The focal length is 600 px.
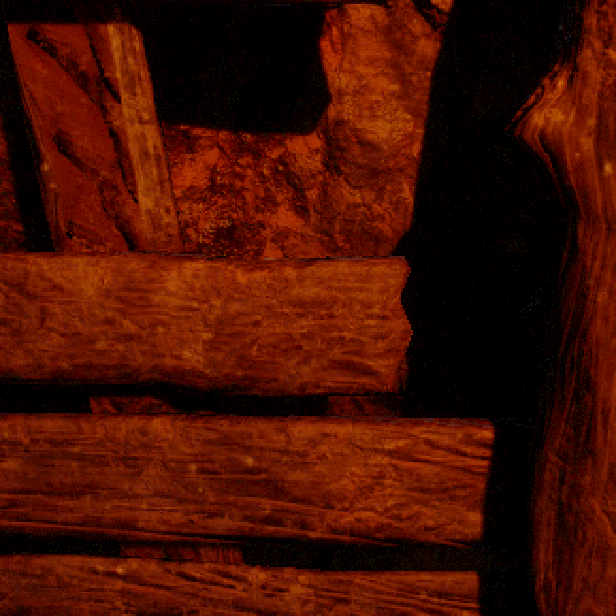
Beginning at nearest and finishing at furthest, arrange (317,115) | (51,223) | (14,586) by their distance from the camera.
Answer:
(51,223) → (14,586) → (317,115)

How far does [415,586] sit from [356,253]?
0.78 meters

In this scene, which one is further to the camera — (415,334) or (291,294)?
(415,334)

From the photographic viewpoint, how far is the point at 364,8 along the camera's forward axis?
138 centimetres

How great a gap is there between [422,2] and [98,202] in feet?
2.92

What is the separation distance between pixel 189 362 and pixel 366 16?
0.93 metres

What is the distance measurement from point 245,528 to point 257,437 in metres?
0.18

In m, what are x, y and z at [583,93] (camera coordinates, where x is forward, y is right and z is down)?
(0.81, 0.39, -0.30)

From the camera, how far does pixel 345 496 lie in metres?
1.21

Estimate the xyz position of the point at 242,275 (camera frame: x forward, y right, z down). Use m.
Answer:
(1.09, -0.12, -0.07)

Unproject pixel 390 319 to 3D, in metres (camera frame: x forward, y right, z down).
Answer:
(1.10, 0.15, 0.01)

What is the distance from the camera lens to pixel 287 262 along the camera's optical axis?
1.11 m

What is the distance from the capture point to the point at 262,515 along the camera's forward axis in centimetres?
122

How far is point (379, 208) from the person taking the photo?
1.58 metres

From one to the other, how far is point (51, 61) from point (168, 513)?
0.88m

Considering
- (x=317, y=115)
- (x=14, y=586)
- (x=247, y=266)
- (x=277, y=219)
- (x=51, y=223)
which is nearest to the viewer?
(x=247, y=266)

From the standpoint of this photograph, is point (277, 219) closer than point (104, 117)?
No

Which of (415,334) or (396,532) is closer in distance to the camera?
(396,532)

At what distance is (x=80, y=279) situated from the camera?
1.09 metres

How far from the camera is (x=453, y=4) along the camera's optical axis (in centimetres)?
135

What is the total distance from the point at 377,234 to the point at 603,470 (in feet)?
2.80

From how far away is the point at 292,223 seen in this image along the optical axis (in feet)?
5.28

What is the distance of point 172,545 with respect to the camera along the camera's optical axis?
1324 millimetres
